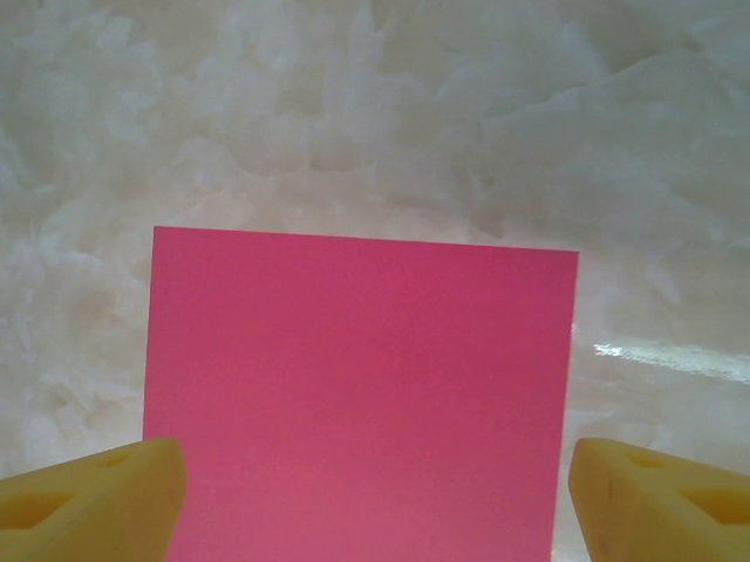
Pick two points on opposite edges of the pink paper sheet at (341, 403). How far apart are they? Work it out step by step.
True size ≈ 18.3 cm
Opposite edges: (145, 393), (562, 416)
Size in the image = √((562 − 145)² + (416 − 393)²) = 418 px
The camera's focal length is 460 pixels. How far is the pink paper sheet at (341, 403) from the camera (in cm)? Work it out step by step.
Distance from the camera = focal length × true size / size in the image = 460 × 18.3 / 418 = 20.1 cm
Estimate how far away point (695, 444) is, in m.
0.171
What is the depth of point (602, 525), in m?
0.081
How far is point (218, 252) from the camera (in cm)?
20.5
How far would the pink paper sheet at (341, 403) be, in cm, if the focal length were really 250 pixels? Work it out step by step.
Distance from the camera = focal length × true size / size in the image = 250 × 18.3 / 418 = 10.9 cm
